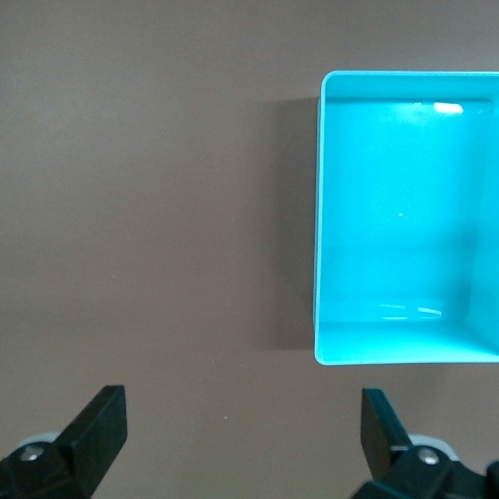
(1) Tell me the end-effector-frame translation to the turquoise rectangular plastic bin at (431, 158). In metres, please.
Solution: right: 0.217; up: 0.137; forward: 0.367
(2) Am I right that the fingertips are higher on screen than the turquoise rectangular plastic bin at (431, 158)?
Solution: no
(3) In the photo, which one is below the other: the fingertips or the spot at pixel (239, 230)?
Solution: the fingertips
